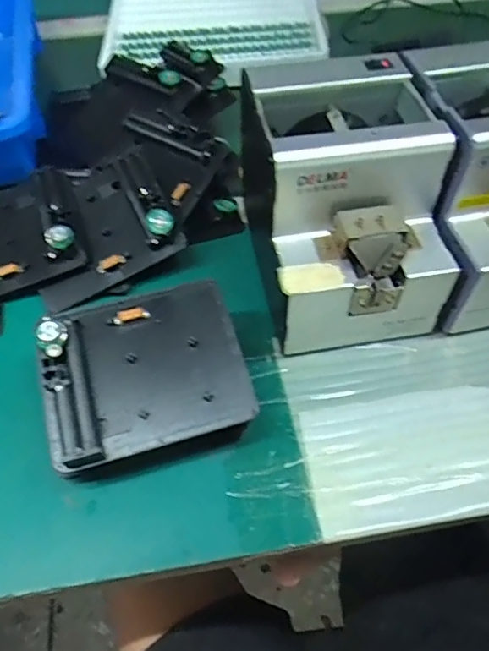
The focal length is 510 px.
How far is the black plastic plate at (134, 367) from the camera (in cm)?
34.5
